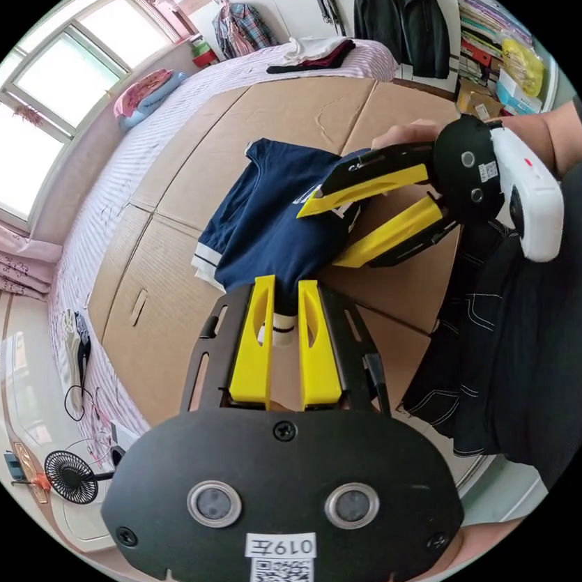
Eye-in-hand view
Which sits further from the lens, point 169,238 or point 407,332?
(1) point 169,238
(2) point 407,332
1
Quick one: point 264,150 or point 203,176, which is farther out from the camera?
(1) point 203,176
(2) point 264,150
1
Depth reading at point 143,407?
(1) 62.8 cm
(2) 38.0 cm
2
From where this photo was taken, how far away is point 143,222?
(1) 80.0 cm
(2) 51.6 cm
2
